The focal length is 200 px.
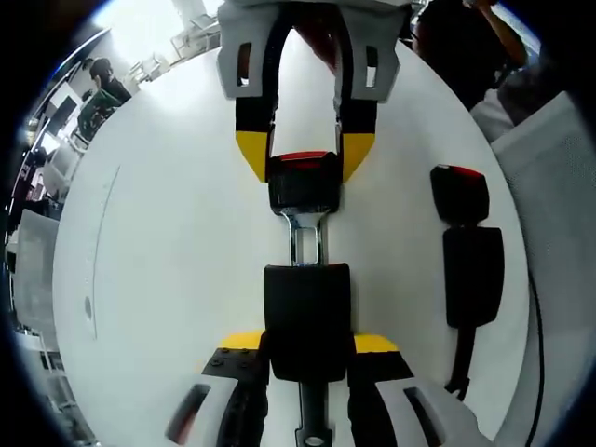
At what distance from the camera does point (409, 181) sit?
149 millimetres

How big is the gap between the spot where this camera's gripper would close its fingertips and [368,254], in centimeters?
6.5

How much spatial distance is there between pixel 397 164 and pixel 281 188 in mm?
105

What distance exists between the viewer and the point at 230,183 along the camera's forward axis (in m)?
0.162

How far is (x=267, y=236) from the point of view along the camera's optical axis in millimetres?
147

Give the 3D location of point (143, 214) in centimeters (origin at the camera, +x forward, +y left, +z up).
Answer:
(16.6, 18.7, 2.7)

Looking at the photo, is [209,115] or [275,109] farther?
[209,115]

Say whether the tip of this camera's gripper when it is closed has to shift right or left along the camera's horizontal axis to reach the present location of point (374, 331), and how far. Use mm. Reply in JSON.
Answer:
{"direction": "right", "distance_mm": 44}

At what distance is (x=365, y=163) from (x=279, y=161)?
74 mm

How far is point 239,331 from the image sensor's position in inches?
5.16

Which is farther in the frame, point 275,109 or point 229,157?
point 229,157

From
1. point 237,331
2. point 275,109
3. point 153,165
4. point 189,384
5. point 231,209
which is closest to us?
point 189,384

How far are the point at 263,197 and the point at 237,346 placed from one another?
11.3cm

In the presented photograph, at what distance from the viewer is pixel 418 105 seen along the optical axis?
173 millimetres

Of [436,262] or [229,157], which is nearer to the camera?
[436,262]

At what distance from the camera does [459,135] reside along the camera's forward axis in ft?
0.522

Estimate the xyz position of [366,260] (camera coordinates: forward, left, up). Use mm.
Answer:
(137, -42, -16)

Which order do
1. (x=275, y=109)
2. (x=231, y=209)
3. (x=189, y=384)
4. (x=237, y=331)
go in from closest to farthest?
(x=189, y=384) < (x=275, y=109) < (x=237, y=331) < (x=231, y=209)

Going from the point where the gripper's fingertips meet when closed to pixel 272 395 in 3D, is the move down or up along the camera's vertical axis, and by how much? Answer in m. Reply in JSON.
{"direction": "down", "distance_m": 0.064}

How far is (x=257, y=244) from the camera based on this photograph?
146 millimetres

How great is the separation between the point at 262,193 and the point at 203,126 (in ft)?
0.457

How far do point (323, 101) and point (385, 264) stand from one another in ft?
0.598

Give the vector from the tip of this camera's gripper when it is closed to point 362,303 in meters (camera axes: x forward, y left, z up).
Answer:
(0.014, -0.035, 0.013)

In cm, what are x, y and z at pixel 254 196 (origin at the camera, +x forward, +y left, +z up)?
(15.7, 4.4, 3.5)

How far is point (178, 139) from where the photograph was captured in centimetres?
19.0

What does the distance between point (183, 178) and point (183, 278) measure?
10.4cm

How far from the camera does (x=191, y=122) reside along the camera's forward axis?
19.5cm
